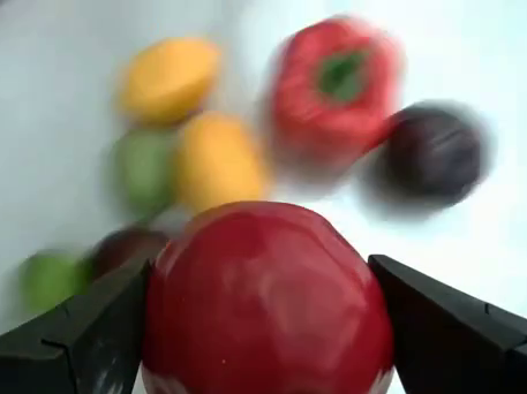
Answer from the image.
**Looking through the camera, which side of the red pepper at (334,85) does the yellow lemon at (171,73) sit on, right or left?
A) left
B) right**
A) left

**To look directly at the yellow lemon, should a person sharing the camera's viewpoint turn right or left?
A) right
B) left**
B) left

